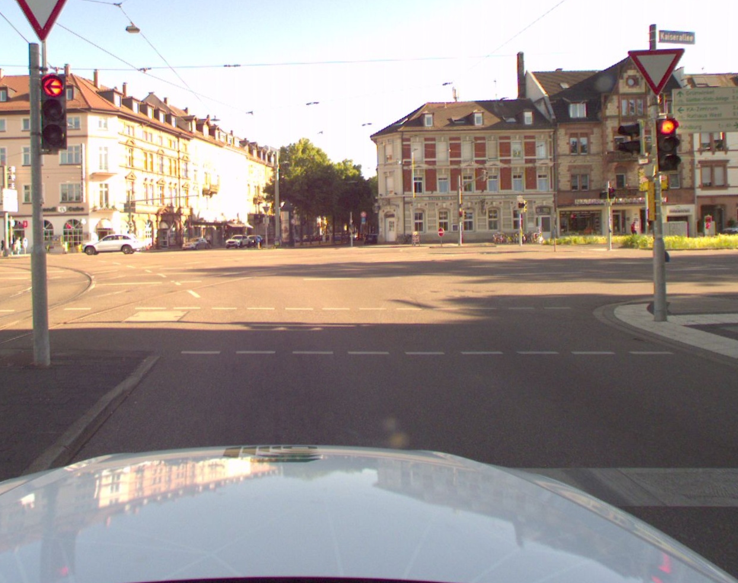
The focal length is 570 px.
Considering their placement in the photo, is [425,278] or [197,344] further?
[425,278]

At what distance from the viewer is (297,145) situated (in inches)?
2626

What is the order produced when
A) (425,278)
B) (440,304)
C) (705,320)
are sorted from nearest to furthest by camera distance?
(705,320) < (440,304) < (425,278)

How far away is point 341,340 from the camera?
26.0ft

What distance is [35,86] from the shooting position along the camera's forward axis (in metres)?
5.56

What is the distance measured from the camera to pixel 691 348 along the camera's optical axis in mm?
8157

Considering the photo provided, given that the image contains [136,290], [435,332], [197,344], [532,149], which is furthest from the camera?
[532,149]

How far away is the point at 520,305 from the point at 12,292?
1178cm

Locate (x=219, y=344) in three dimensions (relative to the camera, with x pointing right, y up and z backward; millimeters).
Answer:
(-1997, -689, -7440)

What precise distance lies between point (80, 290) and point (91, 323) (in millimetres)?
5708

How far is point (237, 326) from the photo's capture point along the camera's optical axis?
8.66 m

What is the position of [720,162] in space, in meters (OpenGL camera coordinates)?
(33.93, 13.05, -63.38)

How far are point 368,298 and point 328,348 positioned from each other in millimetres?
5221

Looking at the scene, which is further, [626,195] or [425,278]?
[626,195]

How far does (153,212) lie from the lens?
206 ft

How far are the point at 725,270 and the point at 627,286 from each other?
645 cm

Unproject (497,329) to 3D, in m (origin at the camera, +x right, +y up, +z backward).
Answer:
(1.80, -0.52, -9.12)

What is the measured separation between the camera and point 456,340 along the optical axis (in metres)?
8.14

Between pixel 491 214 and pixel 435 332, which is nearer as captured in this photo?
pixel 435 332

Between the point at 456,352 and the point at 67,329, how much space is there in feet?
17.8

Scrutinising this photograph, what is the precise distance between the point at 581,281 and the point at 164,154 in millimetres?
59185

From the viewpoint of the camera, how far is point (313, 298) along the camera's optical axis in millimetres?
12421

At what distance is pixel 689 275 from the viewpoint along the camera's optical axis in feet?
59.3
